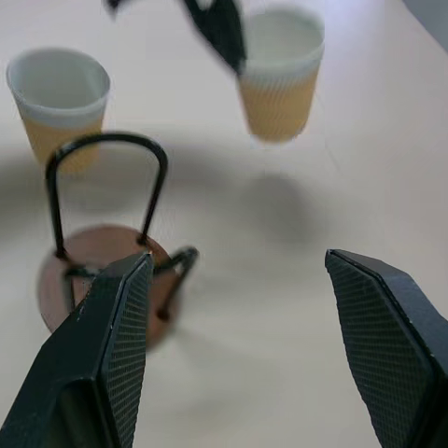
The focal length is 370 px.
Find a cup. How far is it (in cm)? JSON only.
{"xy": [59, 86], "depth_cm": 29.7}
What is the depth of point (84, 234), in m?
0.298
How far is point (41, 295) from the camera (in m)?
0.268
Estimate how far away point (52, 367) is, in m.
0.061
